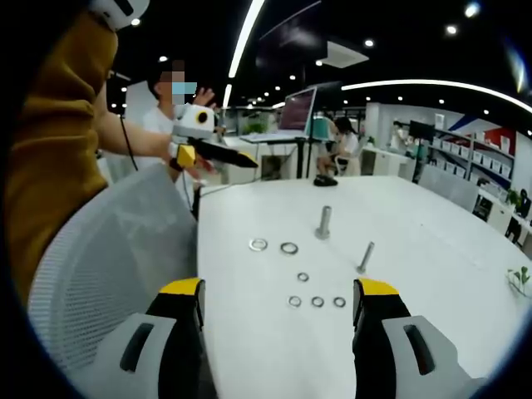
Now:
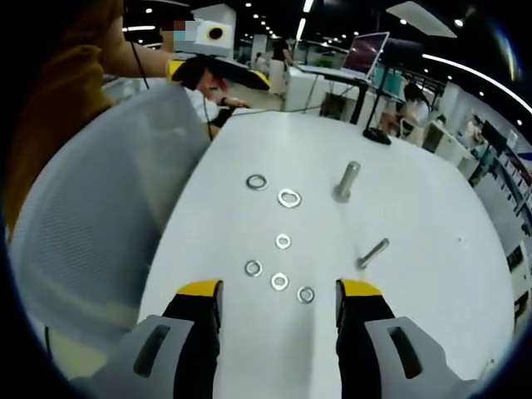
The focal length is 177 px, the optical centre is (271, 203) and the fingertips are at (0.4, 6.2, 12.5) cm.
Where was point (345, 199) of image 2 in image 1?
[326, 235]
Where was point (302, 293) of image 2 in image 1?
[336, 301]
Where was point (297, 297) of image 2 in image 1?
[333, 305]
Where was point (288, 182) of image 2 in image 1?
[281, 237]
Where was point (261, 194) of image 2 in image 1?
[265, 252]
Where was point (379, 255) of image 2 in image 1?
[371, 255]
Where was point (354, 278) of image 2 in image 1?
[365, 278]
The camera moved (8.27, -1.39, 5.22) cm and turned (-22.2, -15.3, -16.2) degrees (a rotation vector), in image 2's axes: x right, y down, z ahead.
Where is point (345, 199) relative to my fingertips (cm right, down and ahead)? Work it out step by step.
Match in image 1: (326, 235)
Lens distortion: small
Without the rotation = (326, 235) rotated by (22.2, 15.3, 16.2) degrees = (380, 189)
Disparity in x = 380 - 345 = 35 px
Pixels from centre = 380 - 271 = 109 px
Depth = (focal length · move right - pixels from centre · move ahead) / disparity = (177 · 8.27 - 109 · 5.22) / 35 = (1463.79 - 568.98) / 35 = 894.81 / 35 = 25.6 cm
Right of the camera ≈ 11.3 cm
Down from the camera ≈ -0.7 cm
From the fingertips = (right, down, depth) - fingertips = (11.3, -0.7, 25.6) - (0.4, 6.2, 12.5) = (10.9, -6.9, 13.1) cm
Between the fingers? no
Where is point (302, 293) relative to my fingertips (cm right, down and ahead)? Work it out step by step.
Match in image 1: (336, 301)
Lens distortion: large, but it mostly cancels out here
Without the rotation = (336, 301) rotated by (22.2, 15.3, 16.2) degrees = (360, 250)
Disparity in x = 360 - 302 = 58 px
Pixels from centre = 360 - 271 = 89 px
Depth = (focal length · move right - pixels from centre · move ahead) / disparity = (177 · 8.27 - 89 · 5.22) / 58 = (1463.79 - 464.58) / 58 = 999.21 / 58 = 17.2 cm
Right of the camera ≈ 3.4 cm
Down from the camera ≈ 9.8 cm
From the fingertips = (right, down, depth) - fingertips = (3.4, 9.8, 17.2) - (0.4, 6.2, 12.5) = (3.0, 3.6, 4.7) cm
Between the fingers? no
